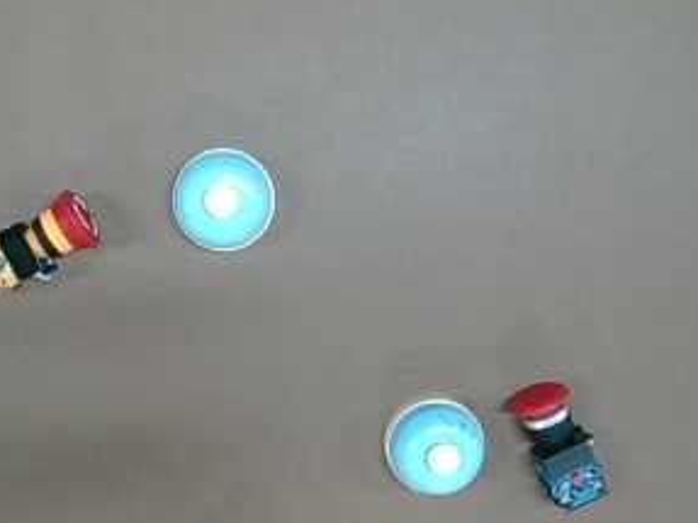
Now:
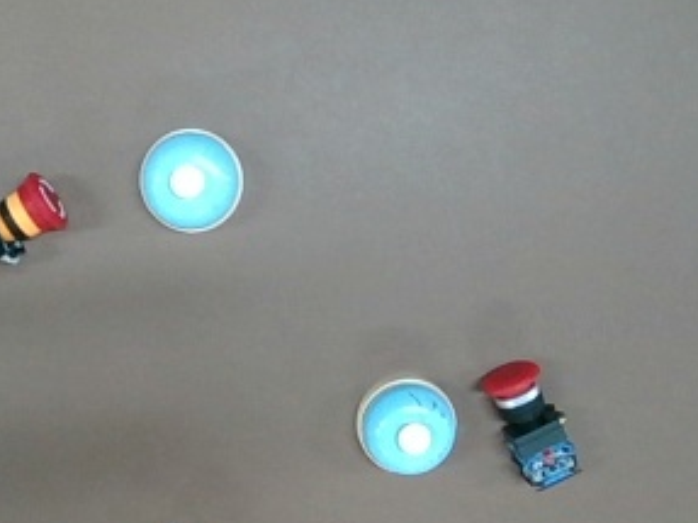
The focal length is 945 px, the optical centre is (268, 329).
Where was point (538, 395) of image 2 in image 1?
[567, 416]
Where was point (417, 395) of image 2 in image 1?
[446, 415]
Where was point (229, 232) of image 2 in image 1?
[261, 251]
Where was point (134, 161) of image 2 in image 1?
[168, 180]
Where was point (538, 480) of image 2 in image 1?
[566, 501]
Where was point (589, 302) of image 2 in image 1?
[618, 324]
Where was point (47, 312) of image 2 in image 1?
[78, 329]
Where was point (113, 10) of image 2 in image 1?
[148, 31]
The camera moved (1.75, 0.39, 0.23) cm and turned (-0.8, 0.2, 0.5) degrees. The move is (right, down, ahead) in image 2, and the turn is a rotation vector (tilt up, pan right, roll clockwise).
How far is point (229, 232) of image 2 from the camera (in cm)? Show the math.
In image 1: (261, 251)
Lens distortion: small
Corrected for the turn = (261, 251) rotated by (0.8, -0.2, -0.5) degrees = (257, 238)
Disparity in x = 257 - 229 = 28 px
Pixels from centre = 257 - 268 = -11 px
Depth = (focal length * move right - pixels from centre * move ahead) / disparity = (945 * 1.75 - (-11) * 0.23) / 28 = (1653.75 - (-2.53)) / 28 = 1656.28 / 28 = 59.2 cm
